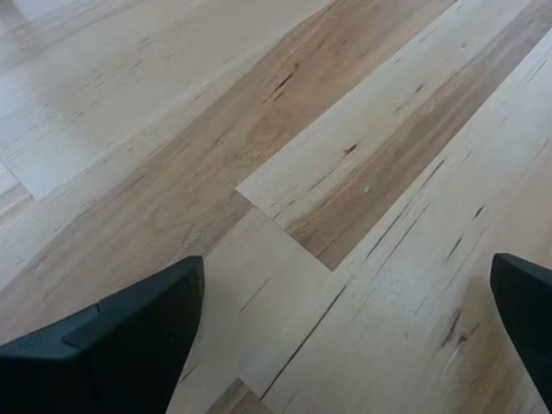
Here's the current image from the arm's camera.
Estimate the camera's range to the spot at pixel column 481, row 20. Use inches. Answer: approximately 6.8 in
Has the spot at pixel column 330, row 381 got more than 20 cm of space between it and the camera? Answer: no
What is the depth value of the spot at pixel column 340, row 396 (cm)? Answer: approximately 9.9 cm
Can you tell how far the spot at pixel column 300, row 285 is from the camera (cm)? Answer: approximately 11.5 cm
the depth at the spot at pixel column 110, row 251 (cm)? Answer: approximately 12.4 cm
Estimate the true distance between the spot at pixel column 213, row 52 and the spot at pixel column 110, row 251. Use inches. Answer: approximately 3.8 in
